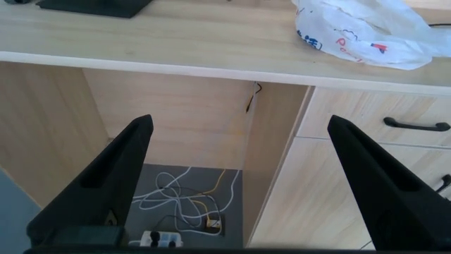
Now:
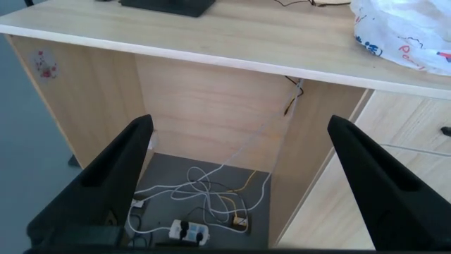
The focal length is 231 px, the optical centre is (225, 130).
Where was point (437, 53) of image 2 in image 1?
[371, 44]
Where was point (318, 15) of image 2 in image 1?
[260, 9]
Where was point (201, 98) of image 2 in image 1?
[158, 102]
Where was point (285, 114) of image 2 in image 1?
[246, 111]
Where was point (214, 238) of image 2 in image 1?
[188, 244]
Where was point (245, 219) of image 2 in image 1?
[218, 221]
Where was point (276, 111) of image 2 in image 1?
[238, 108]
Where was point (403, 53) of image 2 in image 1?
[340, 47]
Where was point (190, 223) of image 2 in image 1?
[161, 232]
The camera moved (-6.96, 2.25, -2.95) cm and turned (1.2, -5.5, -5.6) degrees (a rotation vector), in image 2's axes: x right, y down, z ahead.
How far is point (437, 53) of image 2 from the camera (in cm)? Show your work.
Match in image 1: (371, 44)
Lens distortion: small
Corrected for the turn = (371, 44) rotated by (-1.2, 5.5, 5.6) degrees = (411, 60)
Disparity in x = 411 - 437 = -26 px
Pixels from centre = 411 - 225 = 186 px
Depth = (focal length · move right - pixels from centre · move ahead) / disparity = (231 · (-6.96) - 186 · (-2.95)) / (-26) = (-1607.76 - (-548.7)) / (-26) = -1059.06 / (-26) = 40.7 cm
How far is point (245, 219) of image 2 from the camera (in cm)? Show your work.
Match in image 1: (218, 221)
Lens distortion: small
Corrected for the turn = (218, 221) rotated by (-1.2, 5.5, 5.6) degrees = (231, 227)
Disparity in x = 231 - 245 = -14 px
Pixels from centre = 231 - 225 = 6 px
Depth = (focal length · move right - pixels from centre · move ahead) / disparity = (231 · (-6.96) - 6 · (-2.95)) / (-14) = (-1607.76 - (-17.7)) / (-14) = -1590.06 / (-14) = 113.6 cm
